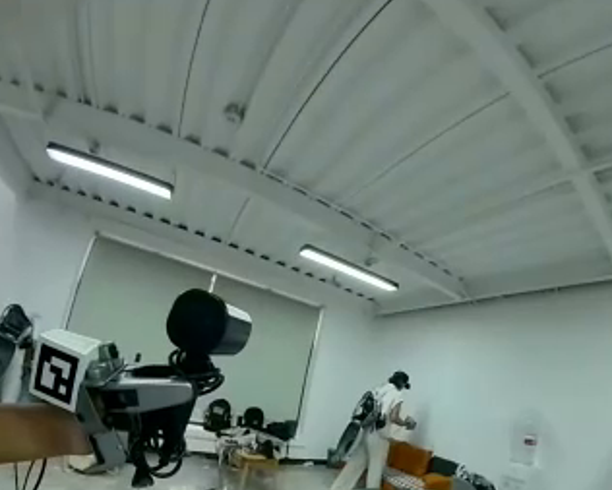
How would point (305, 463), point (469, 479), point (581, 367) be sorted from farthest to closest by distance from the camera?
point (305, 463)
point (581, 367)
point (469, 479)

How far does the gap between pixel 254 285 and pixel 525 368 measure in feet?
12.912

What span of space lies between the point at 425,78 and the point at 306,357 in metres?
4.169

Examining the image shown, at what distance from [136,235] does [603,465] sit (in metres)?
6.032

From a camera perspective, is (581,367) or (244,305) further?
(244,305)

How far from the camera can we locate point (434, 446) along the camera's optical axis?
278.5 cm

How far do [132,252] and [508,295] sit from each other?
507.3cm

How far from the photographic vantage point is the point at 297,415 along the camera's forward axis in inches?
166.50

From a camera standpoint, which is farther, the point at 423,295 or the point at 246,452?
the point at 423,295

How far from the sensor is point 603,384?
1.535 meters

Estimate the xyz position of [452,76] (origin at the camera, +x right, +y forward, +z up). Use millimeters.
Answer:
(694, 1434, 936)

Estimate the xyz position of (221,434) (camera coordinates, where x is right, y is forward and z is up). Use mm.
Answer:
(-1091, 2962, -2080)

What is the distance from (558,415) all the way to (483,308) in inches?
64.17

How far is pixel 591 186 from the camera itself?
51.86 inches

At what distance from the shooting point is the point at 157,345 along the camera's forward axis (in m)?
3.946

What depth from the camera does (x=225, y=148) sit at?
255.6 cm

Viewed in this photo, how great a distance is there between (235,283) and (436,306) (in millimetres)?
3050

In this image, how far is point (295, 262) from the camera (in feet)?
14.542

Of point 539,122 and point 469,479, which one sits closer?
point 539,122

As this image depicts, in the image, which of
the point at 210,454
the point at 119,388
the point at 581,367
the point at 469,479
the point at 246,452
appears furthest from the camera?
the point at 210,454

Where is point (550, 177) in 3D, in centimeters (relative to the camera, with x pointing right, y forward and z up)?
(155.1, 159.9, 57.7)

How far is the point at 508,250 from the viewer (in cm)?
250.8

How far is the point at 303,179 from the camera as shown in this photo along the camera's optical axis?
262.8cm
